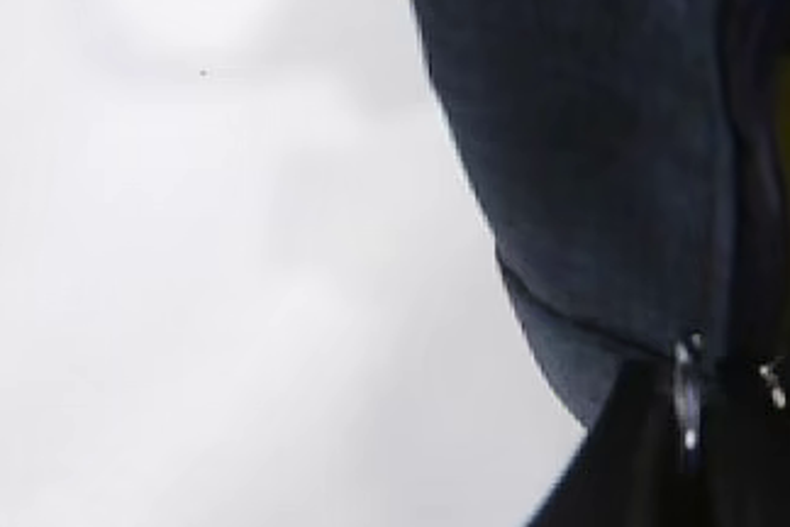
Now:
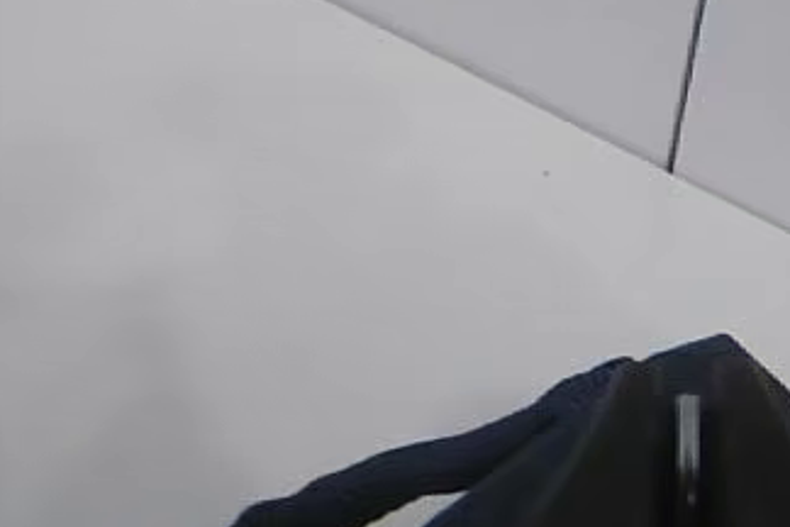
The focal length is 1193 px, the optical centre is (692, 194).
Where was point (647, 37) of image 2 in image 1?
out of view
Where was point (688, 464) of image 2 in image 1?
on the gripper
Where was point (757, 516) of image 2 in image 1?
on the gripper
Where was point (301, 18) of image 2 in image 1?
out of view
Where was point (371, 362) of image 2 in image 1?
out of view
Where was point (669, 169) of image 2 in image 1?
out of view
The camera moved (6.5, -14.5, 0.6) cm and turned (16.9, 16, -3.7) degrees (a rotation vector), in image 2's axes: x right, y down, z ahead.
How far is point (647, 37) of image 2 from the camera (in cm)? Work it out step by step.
Match in image 1: out of view, so can't triangulate
Depth by eye ≈ 51.8 cm
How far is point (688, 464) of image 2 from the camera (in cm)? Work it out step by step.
Match in image 1: it moves with the camera, so can't triangulate
Depth by eye ≈ 9.8 cm
